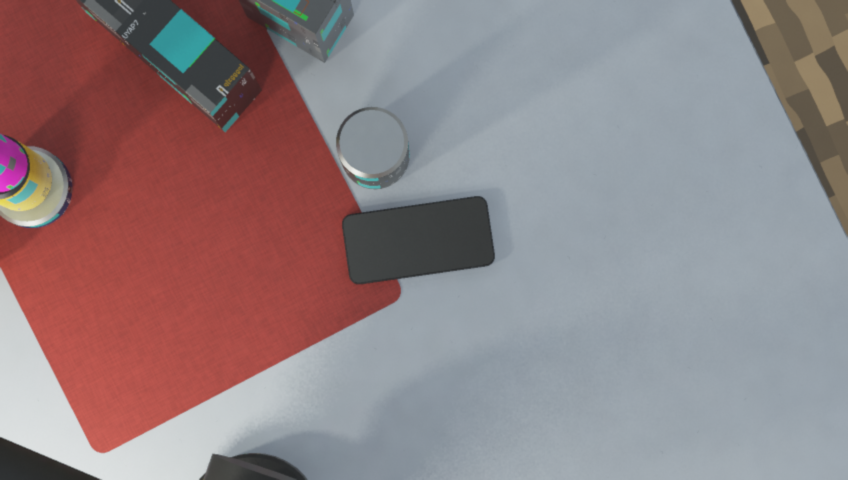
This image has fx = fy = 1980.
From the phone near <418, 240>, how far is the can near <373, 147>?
about 14 cm

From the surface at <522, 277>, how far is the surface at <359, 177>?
about 22 cm

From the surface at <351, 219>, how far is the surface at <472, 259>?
about 14 cm

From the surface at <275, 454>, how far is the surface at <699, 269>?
about 49 cm

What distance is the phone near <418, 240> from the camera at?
about 212 cm

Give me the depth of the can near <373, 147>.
about 203 cm

